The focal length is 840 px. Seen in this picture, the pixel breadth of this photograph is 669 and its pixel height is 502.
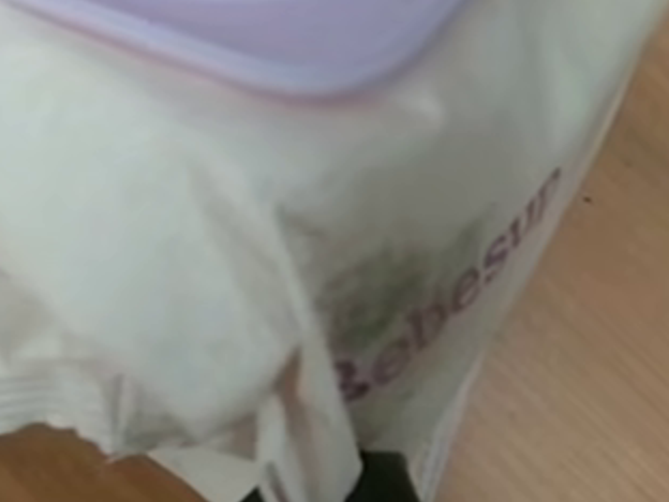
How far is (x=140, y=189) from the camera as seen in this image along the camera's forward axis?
0.289 feet

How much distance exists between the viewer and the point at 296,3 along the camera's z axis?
0.316ft

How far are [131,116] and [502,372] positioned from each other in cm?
10.5

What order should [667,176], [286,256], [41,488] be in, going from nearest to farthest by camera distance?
1. [286,256]
2. [41,488]
3. [667,176]

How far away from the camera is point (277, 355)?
8.8 cm

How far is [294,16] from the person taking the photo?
0.313ft

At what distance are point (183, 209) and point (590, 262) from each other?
0.416 feet

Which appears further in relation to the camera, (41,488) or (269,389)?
(41,488)

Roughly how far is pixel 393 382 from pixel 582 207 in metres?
0.111

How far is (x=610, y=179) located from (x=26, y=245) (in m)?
0.152

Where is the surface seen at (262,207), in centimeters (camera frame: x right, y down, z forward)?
(-0.7, -0.4, 8.6)

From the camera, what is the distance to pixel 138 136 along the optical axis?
89 mm

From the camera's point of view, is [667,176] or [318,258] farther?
[667,176]

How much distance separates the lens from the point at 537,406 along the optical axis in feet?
0.550

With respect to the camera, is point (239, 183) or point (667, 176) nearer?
point (239, 183)

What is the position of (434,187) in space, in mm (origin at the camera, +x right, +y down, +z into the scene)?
(11, -7, 92)

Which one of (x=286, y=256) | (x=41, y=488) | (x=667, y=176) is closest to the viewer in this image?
(x=286, y=256)

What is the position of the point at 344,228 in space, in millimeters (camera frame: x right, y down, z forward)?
(1, -2, 88)

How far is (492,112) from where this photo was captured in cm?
9.5

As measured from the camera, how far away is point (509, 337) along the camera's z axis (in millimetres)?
174

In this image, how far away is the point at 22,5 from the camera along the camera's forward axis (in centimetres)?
9.7

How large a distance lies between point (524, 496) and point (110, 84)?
11.0 cm
